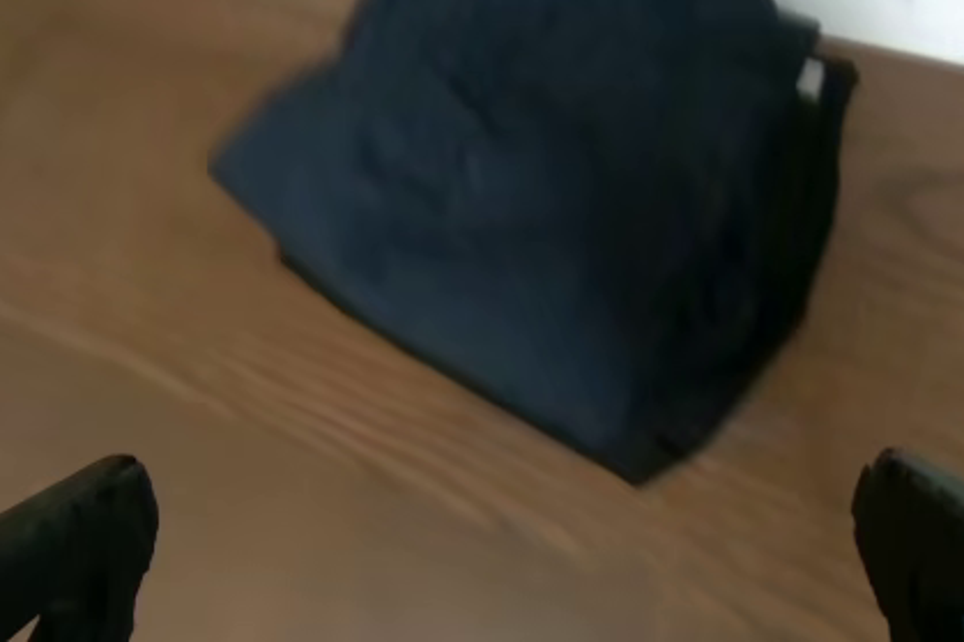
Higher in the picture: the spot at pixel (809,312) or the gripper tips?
The spot at pixel (809,312) is higher in the picture.
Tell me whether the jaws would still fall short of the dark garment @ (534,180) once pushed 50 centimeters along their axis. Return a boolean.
false
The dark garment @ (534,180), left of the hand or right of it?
Hmm, right.
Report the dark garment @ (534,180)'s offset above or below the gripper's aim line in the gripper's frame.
Move the gripper 7.7 centimeters down.
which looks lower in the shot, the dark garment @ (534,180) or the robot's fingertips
In the shot, the robot's fingertips appear lower than the dark garment @ (534,180).
